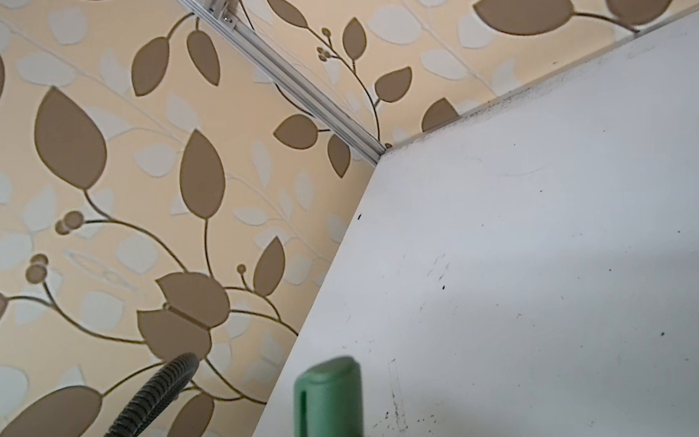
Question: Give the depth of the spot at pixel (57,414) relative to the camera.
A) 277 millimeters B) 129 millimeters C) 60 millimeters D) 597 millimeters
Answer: D

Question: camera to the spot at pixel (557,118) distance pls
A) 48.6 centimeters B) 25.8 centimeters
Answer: A

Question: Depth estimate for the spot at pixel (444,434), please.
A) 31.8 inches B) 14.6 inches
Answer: B

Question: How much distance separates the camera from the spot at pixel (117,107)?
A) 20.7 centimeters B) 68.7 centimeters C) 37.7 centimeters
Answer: B

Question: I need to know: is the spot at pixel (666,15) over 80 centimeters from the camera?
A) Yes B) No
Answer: B

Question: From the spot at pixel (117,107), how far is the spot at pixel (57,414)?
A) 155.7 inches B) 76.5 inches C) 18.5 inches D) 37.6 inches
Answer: C

